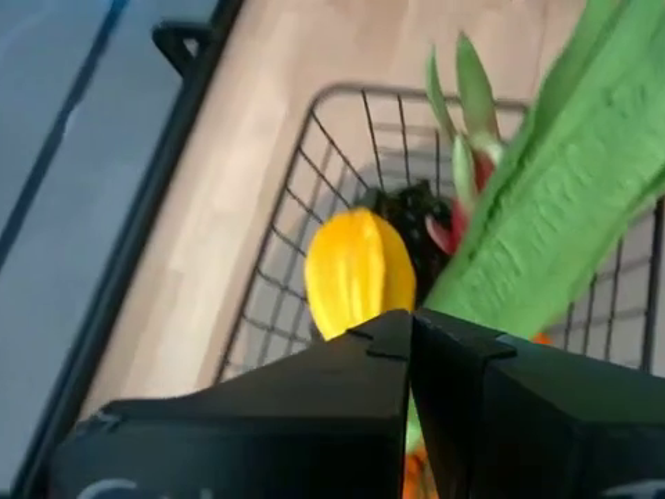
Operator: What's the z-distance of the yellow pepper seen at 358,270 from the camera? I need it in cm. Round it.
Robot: 29 centimeters.
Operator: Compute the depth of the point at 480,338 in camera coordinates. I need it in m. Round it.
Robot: 0.07 meters.
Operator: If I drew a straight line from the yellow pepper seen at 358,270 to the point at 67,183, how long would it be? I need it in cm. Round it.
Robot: 171 centimeters.
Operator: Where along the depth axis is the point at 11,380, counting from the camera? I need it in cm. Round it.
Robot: 144 centimeters.
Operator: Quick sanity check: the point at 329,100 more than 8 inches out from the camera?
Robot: Yes.
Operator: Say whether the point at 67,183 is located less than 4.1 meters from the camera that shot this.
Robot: Yes.
